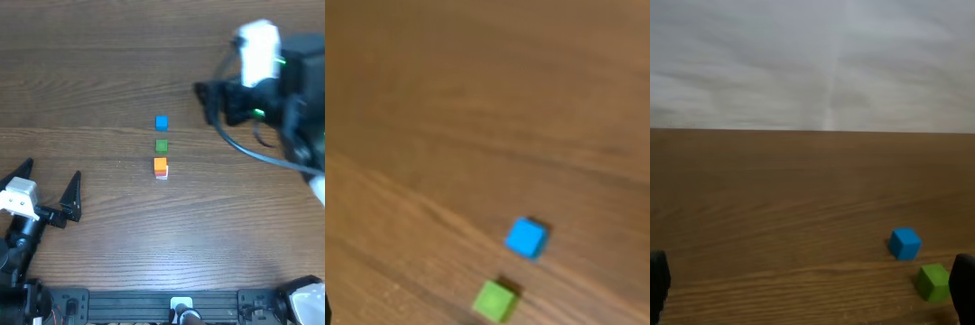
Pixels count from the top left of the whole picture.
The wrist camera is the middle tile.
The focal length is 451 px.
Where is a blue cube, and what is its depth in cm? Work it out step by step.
Pixel: (524, 236)
Edge pixels: (510, 228), (546, 246)
Size in the image = √((546 - 510)² + (246 - 228)²) = 40 px
True size ≈ 3.5 cm
Distance from the camera = focal length · true size / size in the image = 451 · 3.5 / 40 = 39.5 cm
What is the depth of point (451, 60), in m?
0.511
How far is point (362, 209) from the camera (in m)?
0.455
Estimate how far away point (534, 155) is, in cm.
44.5
